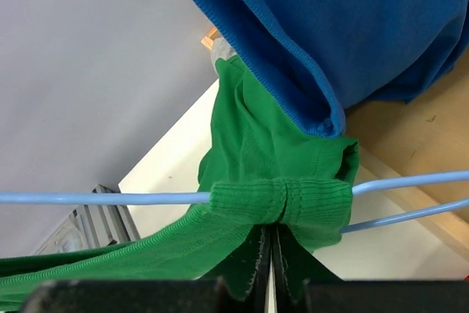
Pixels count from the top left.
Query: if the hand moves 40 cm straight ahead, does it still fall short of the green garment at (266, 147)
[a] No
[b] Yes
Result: [a] No
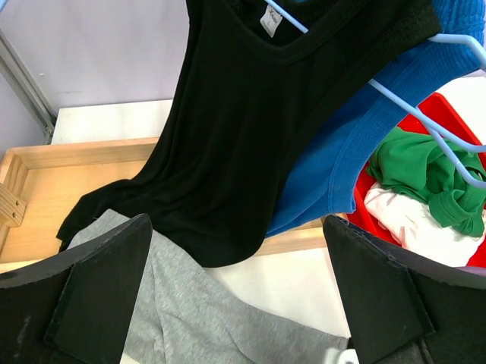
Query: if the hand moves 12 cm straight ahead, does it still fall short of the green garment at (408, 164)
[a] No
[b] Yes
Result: [b] Yes
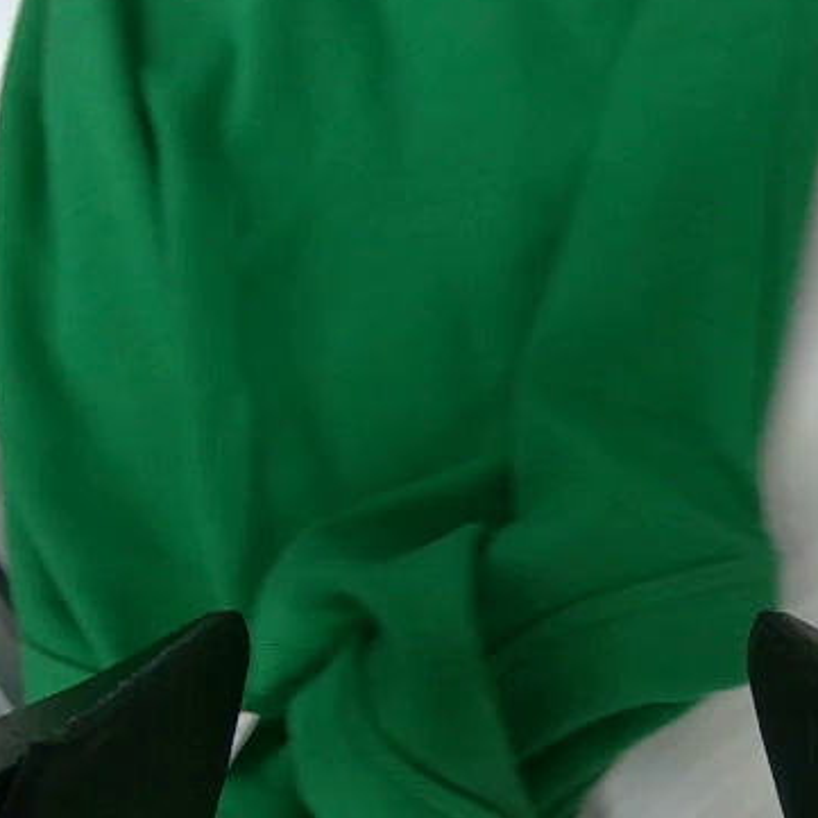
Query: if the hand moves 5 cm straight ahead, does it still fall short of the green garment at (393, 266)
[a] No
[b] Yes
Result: [b] Yes
